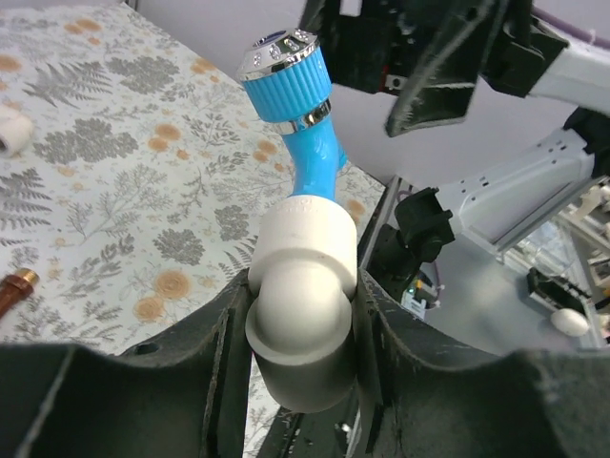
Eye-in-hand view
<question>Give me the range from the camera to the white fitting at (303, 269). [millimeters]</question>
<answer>115 millimeters</answer>
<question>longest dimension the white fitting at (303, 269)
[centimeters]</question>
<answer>7 centimeters</answer>
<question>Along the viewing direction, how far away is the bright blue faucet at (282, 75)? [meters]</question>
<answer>0.15 meters</answer>
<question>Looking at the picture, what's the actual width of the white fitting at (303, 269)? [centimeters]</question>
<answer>3 centimeters</answer>
